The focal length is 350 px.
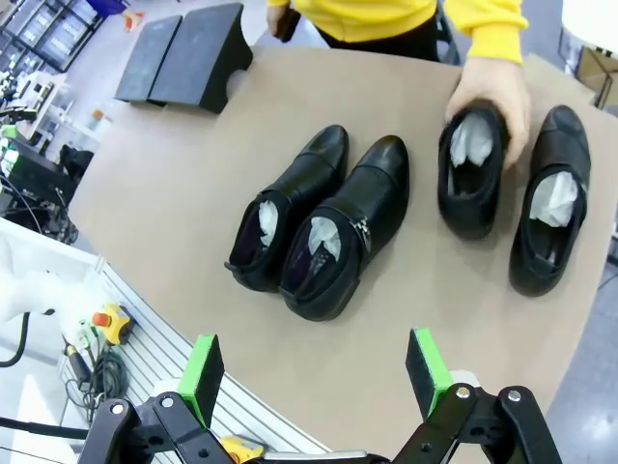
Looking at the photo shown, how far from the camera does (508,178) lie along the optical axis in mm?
411

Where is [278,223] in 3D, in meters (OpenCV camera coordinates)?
(-0.038, -0.018, 0.437)

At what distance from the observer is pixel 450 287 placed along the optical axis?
1.336 ft

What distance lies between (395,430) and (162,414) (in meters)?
0.377

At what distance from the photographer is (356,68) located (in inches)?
22.69

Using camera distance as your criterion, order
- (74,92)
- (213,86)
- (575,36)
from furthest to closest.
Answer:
1. (74,92)
2. (213,86)
3. (575,36)

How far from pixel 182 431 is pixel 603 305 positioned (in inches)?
59.41

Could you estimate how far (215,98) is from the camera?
66.6cm

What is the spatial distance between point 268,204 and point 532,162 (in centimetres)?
35.3

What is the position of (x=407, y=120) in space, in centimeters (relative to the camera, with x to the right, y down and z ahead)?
(15.1, -18.1, 50.2)

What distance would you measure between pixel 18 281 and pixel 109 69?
12.158 feet

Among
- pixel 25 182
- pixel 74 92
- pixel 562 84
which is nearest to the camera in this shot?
pixel 562 84

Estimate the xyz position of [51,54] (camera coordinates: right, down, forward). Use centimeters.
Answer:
(-397.2, -283.7, 380.5)

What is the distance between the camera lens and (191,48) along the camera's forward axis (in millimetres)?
680

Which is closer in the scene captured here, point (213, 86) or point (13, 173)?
point (213, 86)

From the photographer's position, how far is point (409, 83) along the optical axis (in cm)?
52.0

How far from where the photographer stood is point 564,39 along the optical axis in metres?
1.169

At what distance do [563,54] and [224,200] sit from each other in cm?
166.4

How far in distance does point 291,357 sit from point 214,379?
36.4cm

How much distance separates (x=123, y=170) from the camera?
31.45 inches

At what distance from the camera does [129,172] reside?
782 millimetres

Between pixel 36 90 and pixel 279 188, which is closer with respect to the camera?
pixel 279 188

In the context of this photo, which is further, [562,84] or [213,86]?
[562,84]
